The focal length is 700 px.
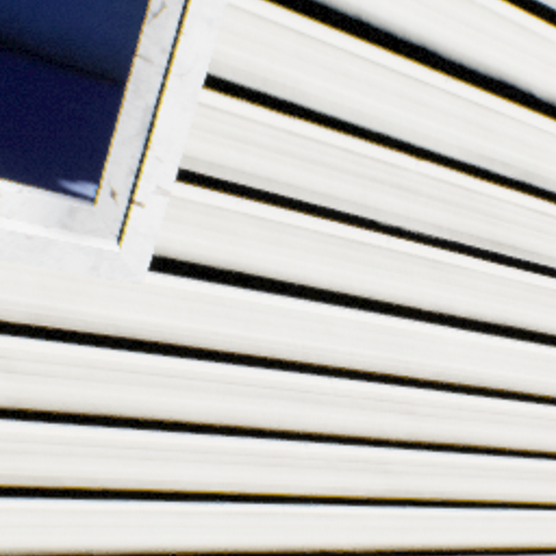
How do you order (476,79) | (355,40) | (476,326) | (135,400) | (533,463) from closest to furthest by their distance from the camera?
(355,40)
(476,79)
(135,400)
(476,326)
(533,463)

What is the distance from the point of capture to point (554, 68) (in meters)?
1.34

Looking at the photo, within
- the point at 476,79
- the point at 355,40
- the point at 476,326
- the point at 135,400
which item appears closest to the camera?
the point at 355,40

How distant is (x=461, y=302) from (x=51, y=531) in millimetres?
960

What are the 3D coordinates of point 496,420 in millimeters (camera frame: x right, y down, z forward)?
(560, 362, 1702)

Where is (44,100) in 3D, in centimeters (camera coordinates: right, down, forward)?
(-228, -179, 746)

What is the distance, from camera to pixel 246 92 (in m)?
1.21

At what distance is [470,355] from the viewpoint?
5.21 ft

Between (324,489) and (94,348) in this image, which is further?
(324,489)

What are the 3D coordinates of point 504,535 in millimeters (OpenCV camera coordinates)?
(649, 730, 1897)

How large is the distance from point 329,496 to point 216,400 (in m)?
0.41

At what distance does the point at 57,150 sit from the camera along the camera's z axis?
583cm

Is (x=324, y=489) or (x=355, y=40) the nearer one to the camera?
(x=355, y=40)

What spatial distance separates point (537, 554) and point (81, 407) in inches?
55.6

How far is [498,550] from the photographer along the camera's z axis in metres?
1.92

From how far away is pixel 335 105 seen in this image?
126cm

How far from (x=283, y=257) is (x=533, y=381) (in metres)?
0.78

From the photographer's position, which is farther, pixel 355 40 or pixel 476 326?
pixel 476 326

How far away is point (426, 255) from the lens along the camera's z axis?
144 cm

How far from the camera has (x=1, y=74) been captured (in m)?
7.98

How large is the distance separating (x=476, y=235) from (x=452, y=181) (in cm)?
15

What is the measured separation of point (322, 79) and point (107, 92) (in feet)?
28.2

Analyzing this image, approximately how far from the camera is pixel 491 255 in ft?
4.89
